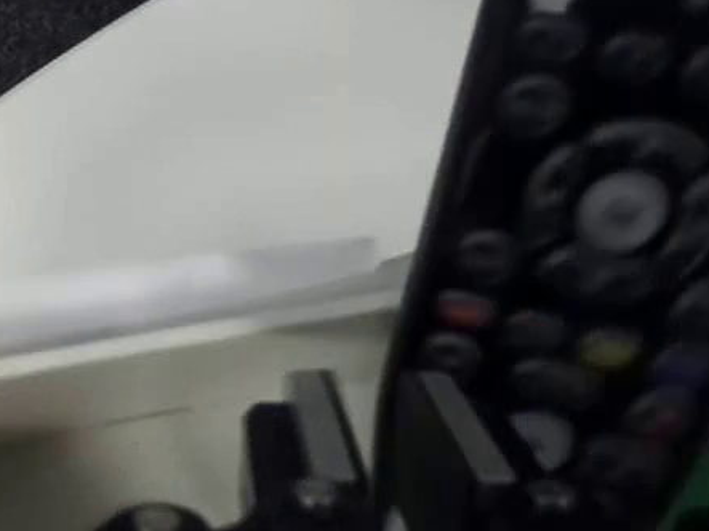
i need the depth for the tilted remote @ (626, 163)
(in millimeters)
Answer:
162
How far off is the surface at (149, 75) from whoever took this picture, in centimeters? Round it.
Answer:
30
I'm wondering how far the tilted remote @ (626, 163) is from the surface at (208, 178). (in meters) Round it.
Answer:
0.15
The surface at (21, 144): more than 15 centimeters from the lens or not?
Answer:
Yes.
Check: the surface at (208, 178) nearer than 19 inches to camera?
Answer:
Yes.
